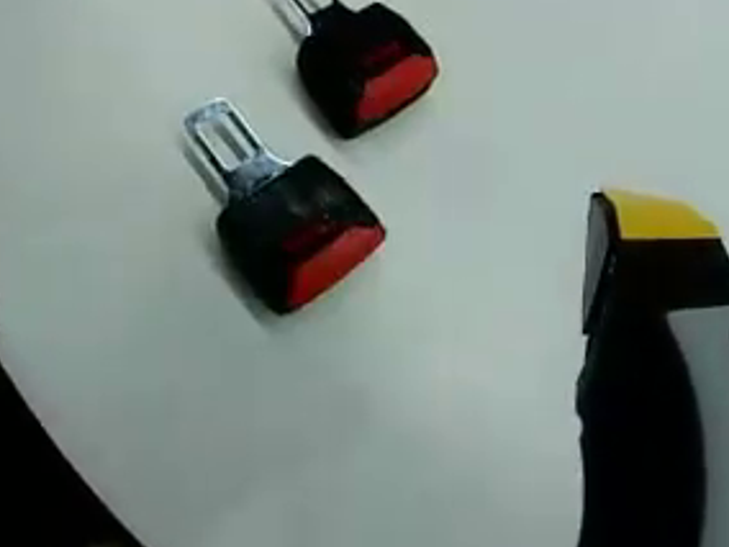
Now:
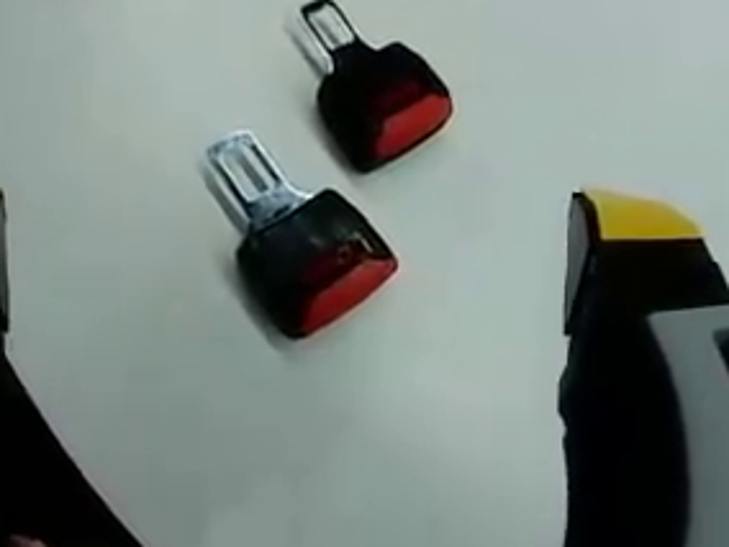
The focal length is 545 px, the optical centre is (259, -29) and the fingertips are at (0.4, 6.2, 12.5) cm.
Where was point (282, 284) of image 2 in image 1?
[265, 256]
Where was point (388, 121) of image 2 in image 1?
[371, 84]
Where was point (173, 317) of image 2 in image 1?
[156, 295]
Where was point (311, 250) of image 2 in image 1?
[294, 219]
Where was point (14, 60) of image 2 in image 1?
out of view
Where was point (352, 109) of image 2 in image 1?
[333, 72]
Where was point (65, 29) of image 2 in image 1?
[39, 5]
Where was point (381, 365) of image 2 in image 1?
[373, 340]
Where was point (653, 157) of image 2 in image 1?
[646, 119]
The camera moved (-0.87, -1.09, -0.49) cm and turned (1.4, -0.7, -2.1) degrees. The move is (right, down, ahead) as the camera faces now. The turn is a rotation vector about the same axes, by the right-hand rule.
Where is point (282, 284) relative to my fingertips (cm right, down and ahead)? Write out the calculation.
Same point in image 1: (265, 256)
Lens distortion: too large to triangulate
Estimated depth ~ 17.8 cm
Right of the camera ~ 0.9 cm
Down from the camera ~ 11.6 cm
Offset = (right, down, depth) - fingertips = (0.9, 11.6, 17.8) - (0.4, 6.2, 12.5) = (0.5, 5.4, 5.3) cm
Between the fingers? no
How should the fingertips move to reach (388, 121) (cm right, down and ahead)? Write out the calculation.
Same point in image 1: (371, 84)
Lens distortion: too large to triangulate
Estimated depth ~ 22.6 cm
Right of the camera ~ 5.6 cm
Down from the camera ~ 6.5 cm
Offset = (right, down, depth) - fingertips = (5.6, 6.5, 22.6) - (0.4, 6.2, 12.5) = (5.2, 0.3, 10.1) cm
Between the fingers? no
